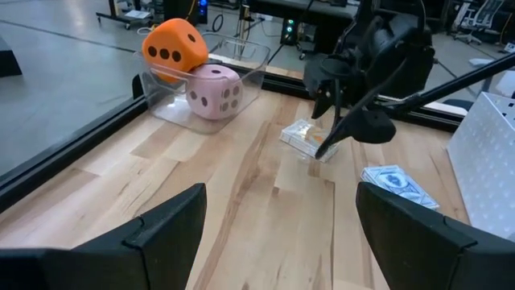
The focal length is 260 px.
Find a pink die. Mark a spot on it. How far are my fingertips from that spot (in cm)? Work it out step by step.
Where the fingertips would meet: pixel (284, 193), depth: about 11.0 cm
Pink die: pixel (215, 90), depth: about 43.4 cm
Ahead = object depth - fingertip depth = 43.4 - 11.0 = 32.4 cm
Right of the fingertips: about -8.4 cm
Down from the fingertips: about -11.4 cm
Straight-line distance = sqrt(ahead^2 + right^2 + down^2) = sqrt(32.4^2 + (-8.4)^2 + (-11.4)^2) = 35.4 cm
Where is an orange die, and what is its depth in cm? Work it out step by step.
Location: (173, 50)
Edges: (147, 62), (199, 33)
Apparent size = sqrt((199 - 147)^2 + (62 - 33)^2) = 60 px
True size: about 10.5 cm
Distance from the camera = focal length * true size / apparent size = 260 * 10.5 / 60 = 45.5 cm
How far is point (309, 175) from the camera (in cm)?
40.0
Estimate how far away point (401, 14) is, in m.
0.285
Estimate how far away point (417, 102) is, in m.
0.582
